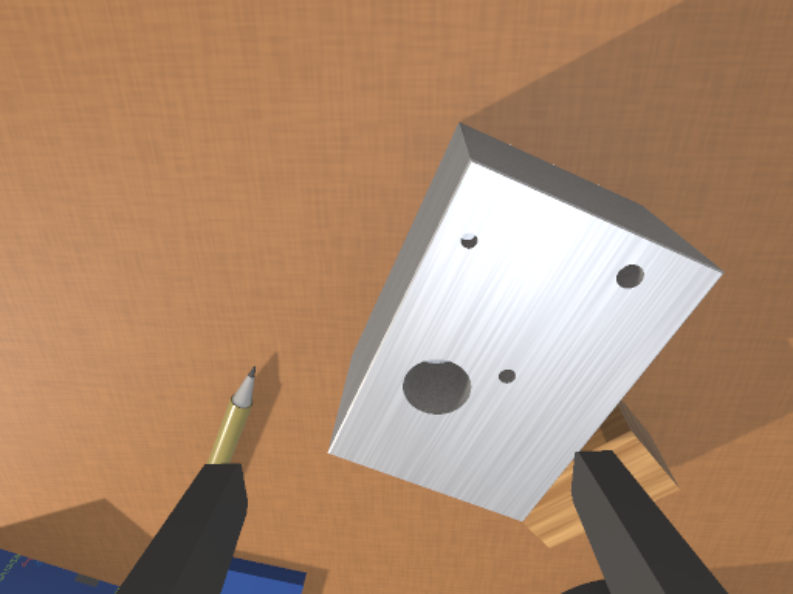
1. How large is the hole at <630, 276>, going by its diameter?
0.7 centimetres
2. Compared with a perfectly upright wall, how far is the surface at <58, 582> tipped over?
0°
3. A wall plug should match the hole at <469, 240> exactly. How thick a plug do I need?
0.4 centimetres
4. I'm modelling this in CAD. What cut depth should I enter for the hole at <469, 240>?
0.6 centimetres
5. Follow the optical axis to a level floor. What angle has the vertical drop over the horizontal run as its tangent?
63°
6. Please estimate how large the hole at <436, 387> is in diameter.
2.0 centimetres
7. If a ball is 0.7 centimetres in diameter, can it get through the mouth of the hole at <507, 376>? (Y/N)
N
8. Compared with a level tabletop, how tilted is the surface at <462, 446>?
0°
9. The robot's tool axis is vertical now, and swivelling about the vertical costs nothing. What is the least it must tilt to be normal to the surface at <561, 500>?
0°
